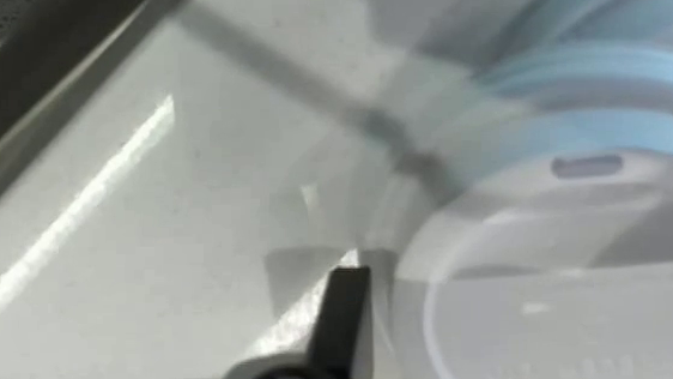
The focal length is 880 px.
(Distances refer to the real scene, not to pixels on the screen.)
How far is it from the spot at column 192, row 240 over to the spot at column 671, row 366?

9.2 cm

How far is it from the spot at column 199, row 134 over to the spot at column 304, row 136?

1.9 cm

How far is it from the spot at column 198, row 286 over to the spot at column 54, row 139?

3.9 cm

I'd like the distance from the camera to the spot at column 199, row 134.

16.3 cm

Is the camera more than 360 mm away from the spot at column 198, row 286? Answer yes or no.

No

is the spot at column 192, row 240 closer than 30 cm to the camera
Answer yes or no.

Yes

